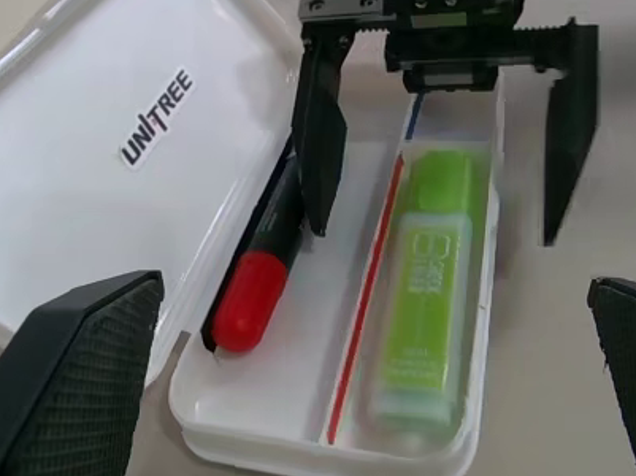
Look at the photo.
If the red marker at (257, 284) were picked up and set down at the green marker at (416, 392), it would have traveled across the image to the right.
The answer for where the green marker at (416, 392) is vertically in the image relative to the red marker at (257, 284) is down.
